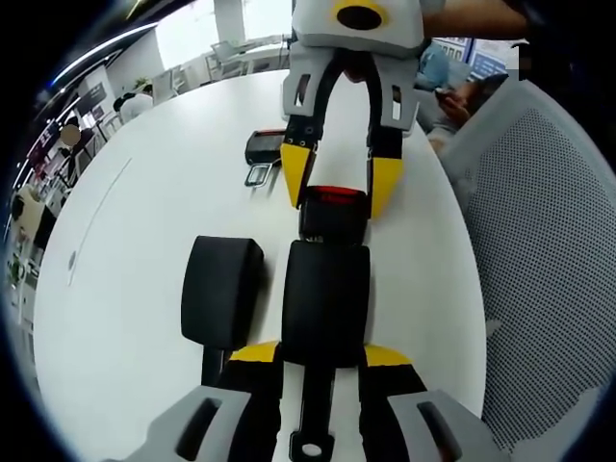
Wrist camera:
1. Give me the depth of point x=276, y=170. Measure in inches.
Approx. 8 inches.
2. From the camera's point of view, which is nearer: point x=155, y=201 or point x=423, y=281?
Point x=423, y=281.
3. Is it more than 21 inches from the camera to point x=200, y=117?
Nope.
4. Is point x=384, y=290 set back farther from the camera than point x=197, y=326?
Yep.
5. If I'm looking through this camera, how far away is point x=155, y=298? Measure in inches.
Approx. 5 inches.
6. Checking: how far is point x=276, y=170 from point x=155, y=201? Measure in inches.
Approx. 6 inches.
